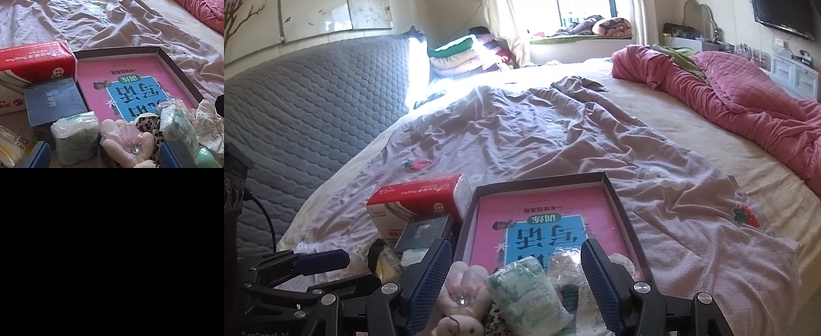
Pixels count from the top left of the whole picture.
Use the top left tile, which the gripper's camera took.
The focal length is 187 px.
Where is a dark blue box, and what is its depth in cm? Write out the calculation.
Pixel: (55, 102)
Opposite edges: (28, 121), (82, 98)
Span in pixels = √((82 − 28)² + (121 − 98)²) = 59 px
Actual span ≈ 7.5 cm
Depth = focal length × actual span / span in pixels = 187 × 7.5 / 59 = 23.8 cm
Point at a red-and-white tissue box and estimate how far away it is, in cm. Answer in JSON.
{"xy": [17, 77], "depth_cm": 23.9}
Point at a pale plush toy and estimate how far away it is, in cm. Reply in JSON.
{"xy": [139, 155], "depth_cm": 21.8}
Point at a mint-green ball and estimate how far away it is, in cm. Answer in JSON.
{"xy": [208, 157], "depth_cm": 22.9}
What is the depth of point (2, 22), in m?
0.441
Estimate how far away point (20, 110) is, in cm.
27.9
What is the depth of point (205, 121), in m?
0.256
